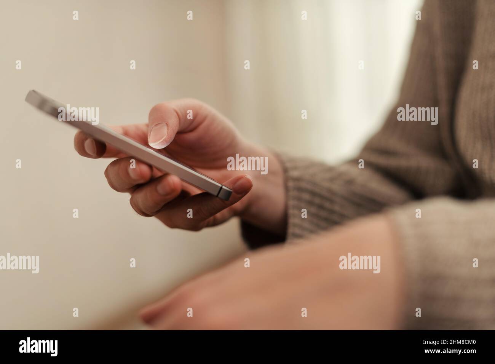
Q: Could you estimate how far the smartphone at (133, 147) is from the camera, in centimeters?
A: 23.6 centimeters
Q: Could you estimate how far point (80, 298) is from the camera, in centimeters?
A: 29.8 centimeters
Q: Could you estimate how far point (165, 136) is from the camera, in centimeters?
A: 26.2 centimeters
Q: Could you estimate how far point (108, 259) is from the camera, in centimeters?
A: 31.9 centimeters
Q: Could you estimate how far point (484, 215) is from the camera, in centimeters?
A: 24.2 centimeters
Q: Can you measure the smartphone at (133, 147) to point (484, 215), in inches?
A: 7.6 inches
